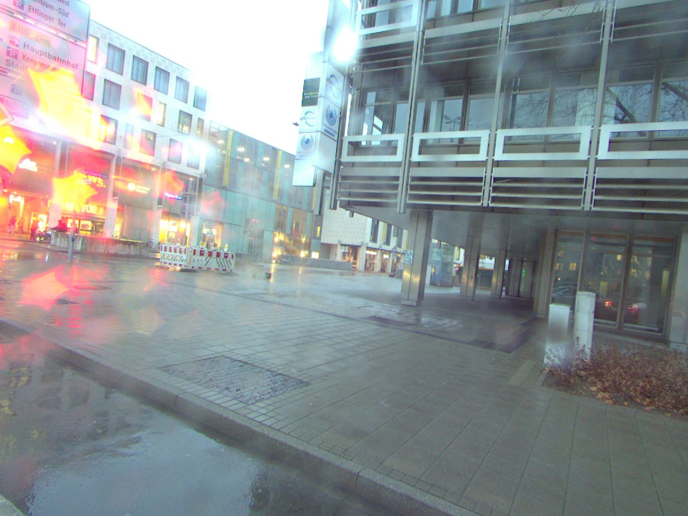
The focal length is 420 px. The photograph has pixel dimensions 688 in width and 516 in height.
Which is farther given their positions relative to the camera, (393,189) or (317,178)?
(317,178)

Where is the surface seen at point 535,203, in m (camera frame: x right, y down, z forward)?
(5.45, -1.51, 11.90)

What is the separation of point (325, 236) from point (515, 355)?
72852 mm

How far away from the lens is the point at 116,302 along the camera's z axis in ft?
29.7

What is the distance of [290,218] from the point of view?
73085 mm

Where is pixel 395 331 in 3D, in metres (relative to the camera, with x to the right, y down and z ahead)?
(1.12, 1.51, 9.02)

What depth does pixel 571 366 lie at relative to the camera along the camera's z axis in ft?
20.4

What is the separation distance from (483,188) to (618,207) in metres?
3.30

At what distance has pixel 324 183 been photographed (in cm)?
1646

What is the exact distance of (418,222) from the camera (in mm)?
14119

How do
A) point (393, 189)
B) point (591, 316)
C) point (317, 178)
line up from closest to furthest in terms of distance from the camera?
point (591, 316)
point (393, 189)
point (317, 178)

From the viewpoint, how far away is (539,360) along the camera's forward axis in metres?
7.47

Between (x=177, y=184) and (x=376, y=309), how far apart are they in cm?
4964

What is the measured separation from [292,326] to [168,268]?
46.5 feet

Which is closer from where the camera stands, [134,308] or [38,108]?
[134,308]

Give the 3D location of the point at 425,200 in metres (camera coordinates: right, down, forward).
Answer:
(2.44, -1.66, 12.67)

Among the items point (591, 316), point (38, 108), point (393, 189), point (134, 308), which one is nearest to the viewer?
point (591, 316)

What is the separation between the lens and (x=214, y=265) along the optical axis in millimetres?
20236

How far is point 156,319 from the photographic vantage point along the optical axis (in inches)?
295

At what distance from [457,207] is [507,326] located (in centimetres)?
377

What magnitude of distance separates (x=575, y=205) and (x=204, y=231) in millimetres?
17318

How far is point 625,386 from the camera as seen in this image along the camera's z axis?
5.50 m

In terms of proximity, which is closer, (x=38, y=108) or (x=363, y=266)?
(x=38, y=108)
